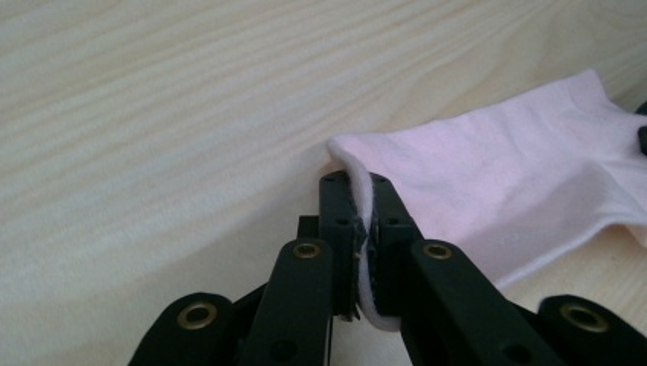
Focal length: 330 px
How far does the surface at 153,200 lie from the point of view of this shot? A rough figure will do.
About 11 cm.
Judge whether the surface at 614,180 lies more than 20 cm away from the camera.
No.
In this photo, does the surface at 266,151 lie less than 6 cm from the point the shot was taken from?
No.
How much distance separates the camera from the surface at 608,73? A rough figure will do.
About 18 cm.
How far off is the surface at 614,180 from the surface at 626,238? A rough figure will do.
About 3 cm.
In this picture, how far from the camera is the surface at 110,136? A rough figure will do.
About 11 cm.
